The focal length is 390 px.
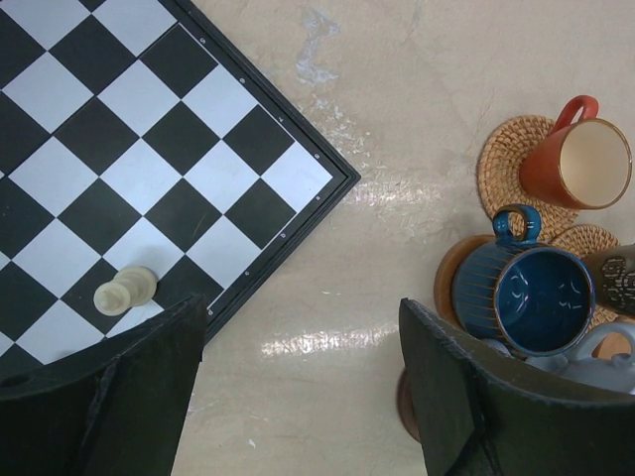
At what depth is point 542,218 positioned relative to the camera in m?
0.327

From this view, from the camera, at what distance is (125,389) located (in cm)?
8.4

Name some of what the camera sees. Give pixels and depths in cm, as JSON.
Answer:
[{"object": "woven coaster", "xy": [503, 172], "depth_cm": 31.8}, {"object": "dark blue cup", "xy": [536, 296], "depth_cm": 29.8}, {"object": "tan coaster", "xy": [445, 288], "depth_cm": 30.5}]

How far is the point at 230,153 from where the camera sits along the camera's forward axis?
10.09 inches

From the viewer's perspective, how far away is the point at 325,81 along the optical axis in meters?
0.291

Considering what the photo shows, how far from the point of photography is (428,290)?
31.2 centimetres

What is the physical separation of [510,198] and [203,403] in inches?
11.36

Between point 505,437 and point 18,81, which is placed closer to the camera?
point 505,437

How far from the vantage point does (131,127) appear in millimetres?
243

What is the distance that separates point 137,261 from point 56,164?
0.249 ft

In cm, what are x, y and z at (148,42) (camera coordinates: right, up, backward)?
(-11.2, 12.7, -24.4)

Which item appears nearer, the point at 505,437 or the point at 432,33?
the point at 505,437

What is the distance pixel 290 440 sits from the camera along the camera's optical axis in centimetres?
29.0

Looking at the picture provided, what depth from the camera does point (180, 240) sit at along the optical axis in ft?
0.821

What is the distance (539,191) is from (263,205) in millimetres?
209

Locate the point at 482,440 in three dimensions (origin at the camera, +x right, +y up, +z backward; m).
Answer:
(0.031, -0.039, -0.074)

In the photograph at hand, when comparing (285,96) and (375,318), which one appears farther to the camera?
(375,318)

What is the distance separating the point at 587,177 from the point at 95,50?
1.108ft
